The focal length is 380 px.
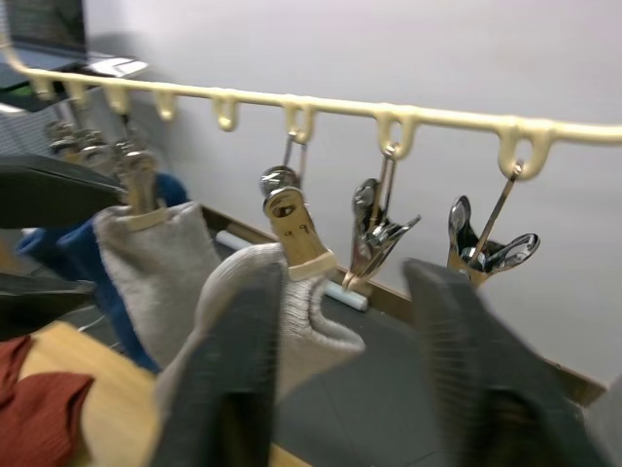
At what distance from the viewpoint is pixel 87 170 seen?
0.498 feet

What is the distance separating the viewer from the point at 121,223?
0.755 ft

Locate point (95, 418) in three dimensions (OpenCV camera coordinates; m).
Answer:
(-0.180, 0.157, 0.312)

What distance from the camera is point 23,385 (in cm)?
32.7

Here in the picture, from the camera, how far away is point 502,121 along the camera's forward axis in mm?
146

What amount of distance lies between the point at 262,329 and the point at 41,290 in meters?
0.107

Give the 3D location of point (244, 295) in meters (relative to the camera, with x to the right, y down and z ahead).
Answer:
(-0.014, 0.014, 0.081)

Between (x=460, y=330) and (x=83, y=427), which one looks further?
(x=83, y=427)

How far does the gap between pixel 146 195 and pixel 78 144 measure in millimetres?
50

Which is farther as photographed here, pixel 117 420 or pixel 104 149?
pixel 117 420

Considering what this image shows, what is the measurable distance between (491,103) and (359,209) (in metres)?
0.695

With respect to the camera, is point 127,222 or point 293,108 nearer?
point 293,108

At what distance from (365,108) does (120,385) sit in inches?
12.71

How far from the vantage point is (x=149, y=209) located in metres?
0.236

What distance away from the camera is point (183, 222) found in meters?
0.254

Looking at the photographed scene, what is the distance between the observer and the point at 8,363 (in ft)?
1.108

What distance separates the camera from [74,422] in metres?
0.304

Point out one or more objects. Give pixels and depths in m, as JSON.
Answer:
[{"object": "clip", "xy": [292, 226], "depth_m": 0.163}]
